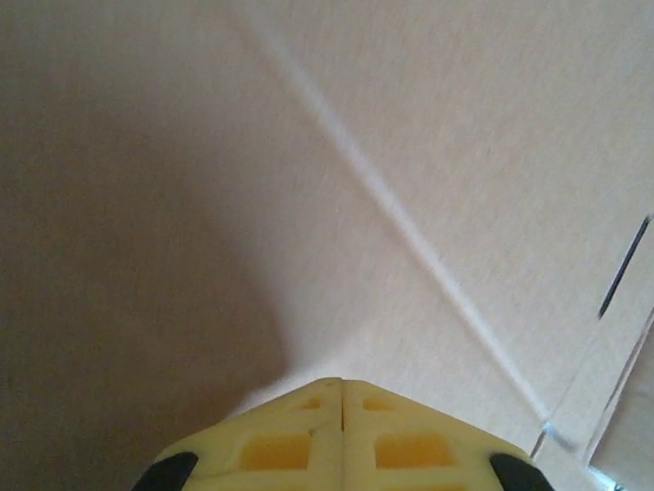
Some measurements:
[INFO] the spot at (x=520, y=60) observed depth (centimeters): 13.7
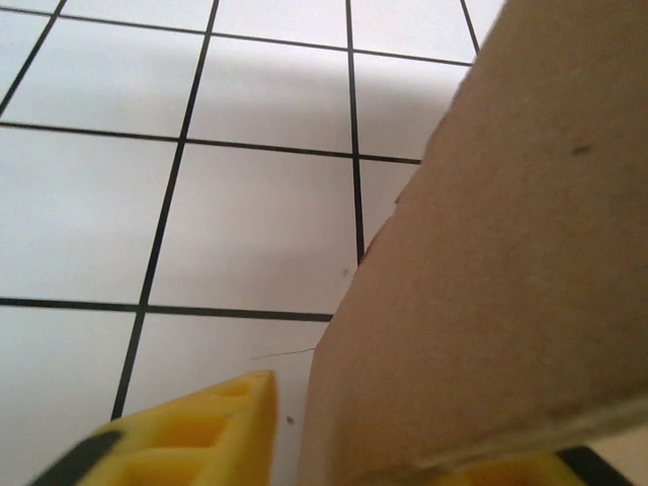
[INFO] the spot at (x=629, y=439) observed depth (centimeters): 17.0
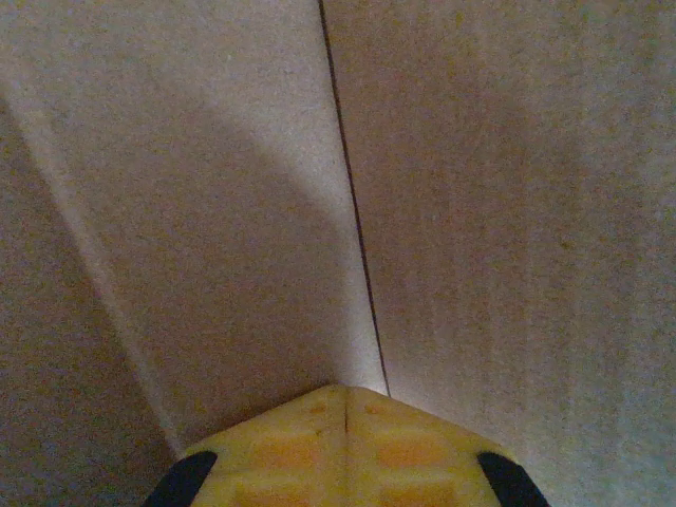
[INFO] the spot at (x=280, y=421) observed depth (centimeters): 7.4
